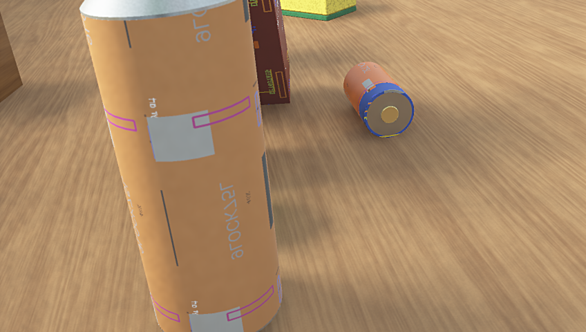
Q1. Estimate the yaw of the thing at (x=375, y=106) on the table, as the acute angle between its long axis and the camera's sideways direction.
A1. about 82°

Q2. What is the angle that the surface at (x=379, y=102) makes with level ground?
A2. about 90°

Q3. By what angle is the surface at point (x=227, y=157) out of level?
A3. about 90°

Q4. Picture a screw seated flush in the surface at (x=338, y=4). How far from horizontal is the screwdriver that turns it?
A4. about 0°

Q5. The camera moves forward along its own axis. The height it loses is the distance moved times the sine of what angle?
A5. about 27°

